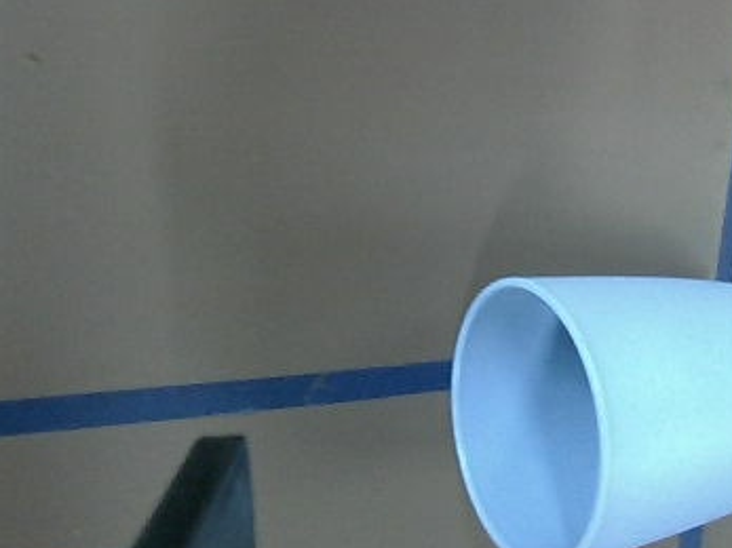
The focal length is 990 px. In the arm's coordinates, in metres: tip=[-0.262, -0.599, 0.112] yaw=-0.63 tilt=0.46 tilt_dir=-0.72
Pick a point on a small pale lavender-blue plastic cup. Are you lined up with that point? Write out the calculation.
Small pale lavender-blue plastic cup: at (631, 409)
Where the gripper would land: (312, 265)
Gap right in the picture ≈ 0.054 m
Gap up in the picture ≈ -0.024 m
Picture right, in the arm's axes = (cos(yaw), sin(yaw)) = (cos(-0.63), sin(-0.63)) = (0.808, -0.589)
Picture up, in the arm's axes = (-sin(yaw), cos(yaw)) = (0.589, 0.808)
Move = gap right × picture right + gap up × picture up = 0.054 × (0.808, -0.589) + (-0.024) × (0.589, 0.808) = (0.029, -0.051) m
Target = tip + move = (-0.262, -0.599) + (0.029, -0.051) = (-0.233, -0.650) m
Distance to move = √(0.029² + (-0.051)²) = 0.059 m
Lined up (within 0.02 m)? 0.059 ≥ 0.02, so no
